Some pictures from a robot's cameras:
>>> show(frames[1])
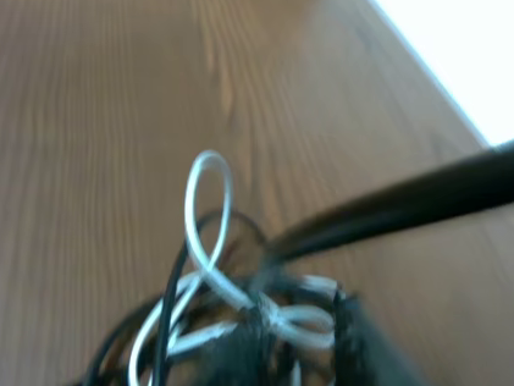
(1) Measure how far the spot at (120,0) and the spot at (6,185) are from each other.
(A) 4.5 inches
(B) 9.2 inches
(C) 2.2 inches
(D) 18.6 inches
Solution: (B) 9.2 inches
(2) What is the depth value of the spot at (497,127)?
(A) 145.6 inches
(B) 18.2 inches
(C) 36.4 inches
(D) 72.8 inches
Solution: (B) 18.2 inches
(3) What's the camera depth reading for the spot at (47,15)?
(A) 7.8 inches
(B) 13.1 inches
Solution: (B) 13.1 inches
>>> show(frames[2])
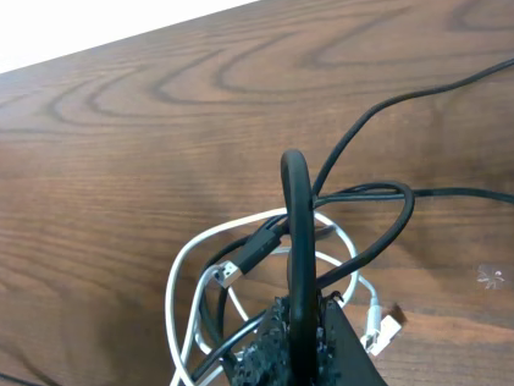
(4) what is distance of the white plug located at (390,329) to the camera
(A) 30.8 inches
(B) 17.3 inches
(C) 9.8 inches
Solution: (C) 9.8 inches
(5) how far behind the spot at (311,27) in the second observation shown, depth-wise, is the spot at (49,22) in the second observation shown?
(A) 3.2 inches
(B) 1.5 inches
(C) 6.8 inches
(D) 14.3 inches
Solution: (C) 6.8 inches
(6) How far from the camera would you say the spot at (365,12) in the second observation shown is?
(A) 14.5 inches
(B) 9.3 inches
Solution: (A) 14.5 inches
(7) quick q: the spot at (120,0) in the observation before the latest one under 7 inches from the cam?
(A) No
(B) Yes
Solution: (A) No
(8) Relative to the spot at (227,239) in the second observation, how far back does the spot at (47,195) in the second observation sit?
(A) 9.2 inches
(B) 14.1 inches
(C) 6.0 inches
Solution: (C) 6.0 inches
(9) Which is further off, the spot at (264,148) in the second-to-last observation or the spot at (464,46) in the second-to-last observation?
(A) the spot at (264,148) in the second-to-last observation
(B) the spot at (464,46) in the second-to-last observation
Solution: (B) the spot at (464,46) in the second-to-last observation
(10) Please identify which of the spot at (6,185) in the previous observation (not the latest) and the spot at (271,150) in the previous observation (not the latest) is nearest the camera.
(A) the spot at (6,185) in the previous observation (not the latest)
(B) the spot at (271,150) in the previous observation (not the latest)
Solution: (A) the spot at (6,185) in the previous observation (not the latest)
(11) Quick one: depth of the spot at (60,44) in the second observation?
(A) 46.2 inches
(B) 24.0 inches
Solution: (B) 24.0 inches
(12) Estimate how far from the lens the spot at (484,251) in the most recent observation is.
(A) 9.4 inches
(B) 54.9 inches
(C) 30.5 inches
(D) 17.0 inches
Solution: (A) 9.4 inches
